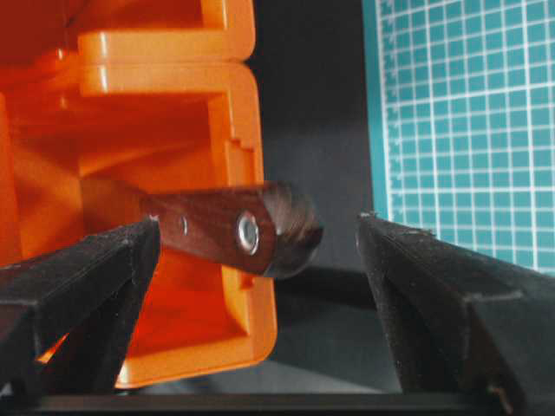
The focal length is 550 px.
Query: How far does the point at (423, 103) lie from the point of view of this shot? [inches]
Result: about 12.2 in
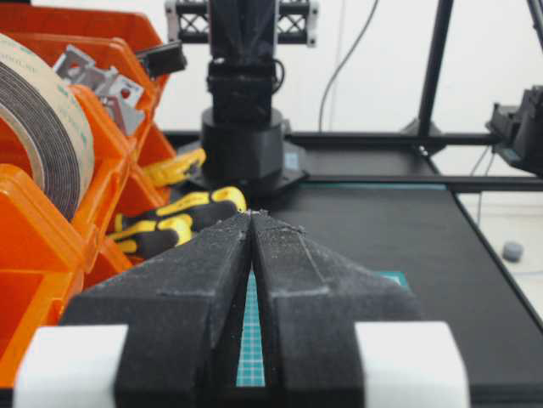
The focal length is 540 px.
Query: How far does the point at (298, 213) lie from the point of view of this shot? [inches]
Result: about 32.8 in
